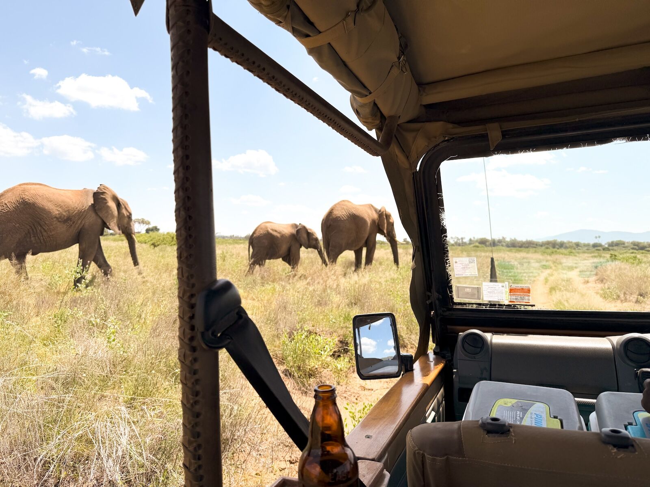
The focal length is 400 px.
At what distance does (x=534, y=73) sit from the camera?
1.60m

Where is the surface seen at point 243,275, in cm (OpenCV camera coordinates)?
(-249, 99, 1242)

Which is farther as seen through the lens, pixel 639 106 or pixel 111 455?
pixel 111 455

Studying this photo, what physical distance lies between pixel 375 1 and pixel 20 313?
5.92 metres

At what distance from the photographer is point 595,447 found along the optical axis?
1.98 ft

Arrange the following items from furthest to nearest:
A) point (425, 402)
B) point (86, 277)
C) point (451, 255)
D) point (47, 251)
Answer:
1. point (47, 251)
2. point (86, 277)
3. point (451, 255)
4. point (425, 402)

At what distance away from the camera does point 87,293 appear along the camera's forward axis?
638 cm

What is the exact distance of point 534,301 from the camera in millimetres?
2084

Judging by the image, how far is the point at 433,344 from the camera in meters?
5.30

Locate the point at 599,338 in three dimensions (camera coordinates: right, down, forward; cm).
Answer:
(119, 41, 175)

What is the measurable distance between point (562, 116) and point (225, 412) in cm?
296

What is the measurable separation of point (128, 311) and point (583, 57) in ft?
19.3

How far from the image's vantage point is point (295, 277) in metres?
11.8

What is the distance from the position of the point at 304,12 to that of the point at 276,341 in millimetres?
4964

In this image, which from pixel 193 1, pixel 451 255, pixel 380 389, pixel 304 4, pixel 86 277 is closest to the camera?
pixel 193 1

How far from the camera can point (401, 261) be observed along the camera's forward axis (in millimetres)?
19375

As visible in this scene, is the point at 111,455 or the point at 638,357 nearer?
the point at 638,357

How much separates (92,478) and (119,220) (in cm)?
1022

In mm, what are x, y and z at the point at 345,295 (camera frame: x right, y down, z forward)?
(417, 1033, 8070)

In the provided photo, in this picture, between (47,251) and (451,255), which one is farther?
(47,251)

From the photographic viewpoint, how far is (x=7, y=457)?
8.18 feet

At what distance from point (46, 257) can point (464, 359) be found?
48.0ft

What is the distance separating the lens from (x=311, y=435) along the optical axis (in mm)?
629
